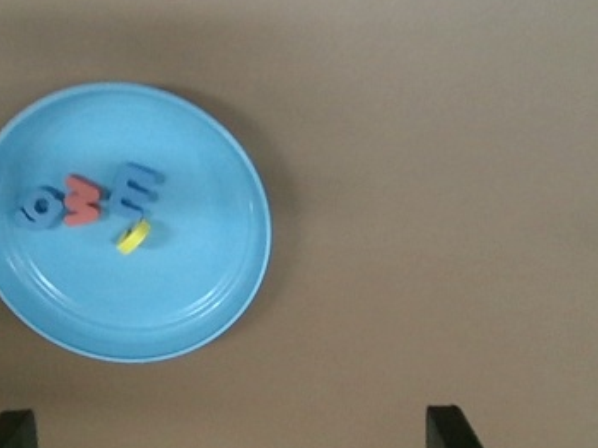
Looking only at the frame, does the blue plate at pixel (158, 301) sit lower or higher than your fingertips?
The blue plate at pixel (158, 301) is higher in the frame.

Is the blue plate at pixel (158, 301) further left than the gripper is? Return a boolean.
True

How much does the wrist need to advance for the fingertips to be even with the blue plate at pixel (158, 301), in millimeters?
About 303 millimeters along the axis.

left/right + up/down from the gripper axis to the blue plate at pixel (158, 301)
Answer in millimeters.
The gripper should go 71 millimeters left and 66 millimeters down.

